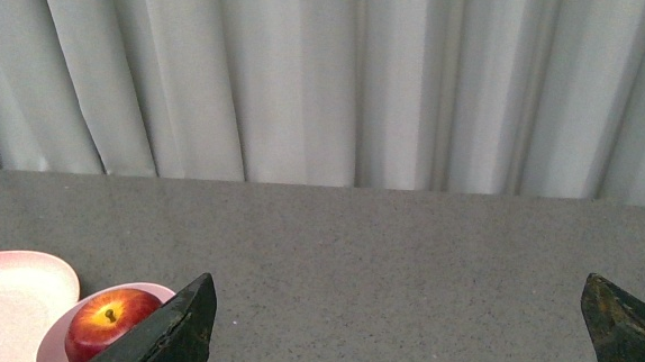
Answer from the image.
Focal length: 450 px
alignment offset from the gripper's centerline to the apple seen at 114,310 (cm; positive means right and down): [-20, 19]
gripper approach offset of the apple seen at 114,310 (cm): 18
